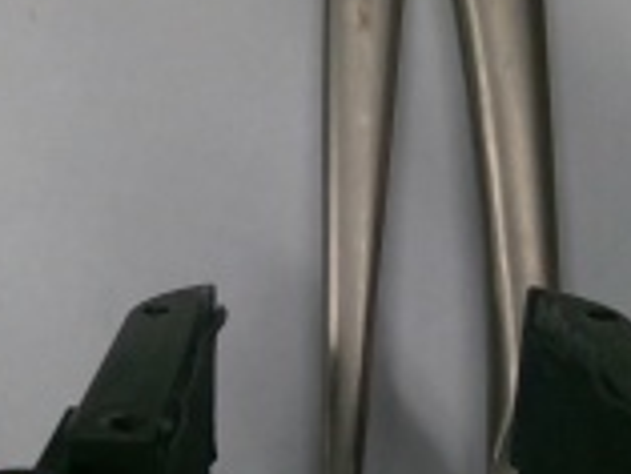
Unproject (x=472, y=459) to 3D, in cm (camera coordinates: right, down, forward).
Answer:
(2.3, 3.3, 12.7)

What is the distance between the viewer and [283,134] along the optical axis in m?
0.14

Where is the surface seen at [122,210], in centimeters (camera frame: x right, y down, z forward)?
(-3.0, -0.4, 13.3)

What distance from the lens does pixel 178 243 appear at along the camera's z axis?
0.436ft

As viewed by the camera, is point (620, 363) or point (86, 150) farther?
point (86, 150)

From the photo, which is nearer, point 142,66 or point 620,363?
point 620,363

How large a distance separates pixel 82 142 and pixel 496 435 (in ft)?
0.25

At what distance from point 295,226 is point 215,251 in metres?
0.01

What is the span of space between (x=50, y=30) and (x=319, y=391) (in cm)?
7.0

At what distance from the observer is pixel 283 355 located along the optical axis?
0.13 m

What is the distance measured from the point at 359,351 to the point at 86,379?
0.04 meters

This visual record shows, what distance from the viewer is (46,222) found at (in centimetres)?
13.3

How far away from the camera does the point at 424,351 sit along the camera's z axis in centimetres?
12.9

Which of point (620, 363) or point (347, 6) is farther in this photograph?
point (347, 6)

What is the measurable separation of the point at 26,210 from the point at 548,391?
84mm

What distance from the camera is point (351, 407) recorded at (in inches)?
5.02

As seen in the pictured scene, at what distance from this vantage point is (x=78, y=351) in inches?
5.09

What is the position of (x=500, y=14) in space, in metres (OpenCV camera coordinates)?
(0.028, -0.034, 0.137)

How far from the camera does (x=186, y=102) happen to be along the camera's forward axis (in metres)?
0.14

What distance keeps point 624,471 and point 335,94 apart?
0.08m

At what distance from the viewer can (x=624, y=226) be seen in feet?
0.45
